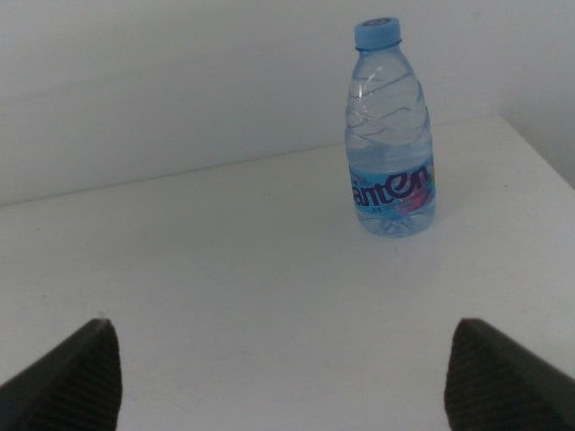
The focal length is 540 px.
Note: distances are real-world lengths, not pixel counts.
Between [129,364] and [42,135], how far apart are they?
37.0cm

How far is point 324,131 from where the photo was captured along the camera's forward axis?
2.056ft

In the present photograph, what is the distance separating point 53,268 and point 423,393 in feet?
1.16

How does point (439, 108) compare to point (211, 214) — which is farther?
point (439, 108)

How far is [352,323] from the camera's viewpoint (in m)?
0.37

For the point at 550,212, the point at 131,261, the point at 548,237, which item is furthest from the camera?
the point at 131,261

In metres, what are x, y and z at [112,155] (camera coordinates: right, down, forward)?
(-0.211, -0.073, 0.642)

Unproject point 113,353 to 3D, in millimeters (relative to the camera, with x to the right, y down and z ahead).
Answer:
(-36, 29, 111)

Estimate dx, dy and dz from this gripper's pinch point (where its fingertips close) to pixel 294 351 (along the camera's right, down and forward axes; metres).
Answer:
(0.005, 0.058, 0.237)

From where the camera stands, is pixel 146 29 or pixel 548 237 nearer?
pixel 548 237

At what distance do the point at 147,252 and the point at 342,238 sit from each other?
0.18 metres

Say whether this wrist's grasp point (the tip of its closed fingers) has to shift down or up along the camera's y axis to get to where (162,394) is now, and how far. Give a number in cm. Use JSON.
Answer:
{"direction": "down", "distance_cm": 8.3}

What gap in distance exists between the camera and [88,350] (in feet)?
0.32

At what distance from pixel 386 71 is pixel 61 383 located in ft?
1.11

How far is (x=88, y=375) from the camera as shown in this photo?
0.10m

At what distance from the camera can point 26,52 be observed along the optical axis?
57.5 centimetres

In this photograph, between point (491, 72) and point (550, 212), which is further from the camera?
point (491, 72)

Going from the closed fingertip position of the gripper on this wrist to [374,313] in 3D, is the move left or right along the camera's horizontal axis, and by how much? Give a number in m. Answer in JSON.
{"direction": "right", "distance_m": 0.059}

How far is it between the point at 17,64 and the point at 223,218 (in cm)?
29.5

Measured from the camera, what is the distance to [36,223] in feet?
1.90

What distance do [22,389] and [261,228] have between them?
41.4cm

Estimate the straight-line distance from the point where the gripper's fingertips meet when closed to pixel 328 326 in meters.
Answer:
0.26

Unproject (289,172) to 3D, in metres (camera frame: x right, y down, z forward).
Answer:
(0.002, -0.046, 0.588)

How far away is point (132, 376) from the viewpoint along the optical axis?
361 millimetres

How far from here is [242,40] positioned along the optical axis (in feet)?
1.88

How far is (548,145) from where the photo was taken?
25.04 inches

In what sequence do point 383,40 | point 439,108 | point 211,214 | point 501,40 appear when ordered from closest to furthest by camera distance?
point 383,40 < point 211,214 < point 501,40 < point 439,108
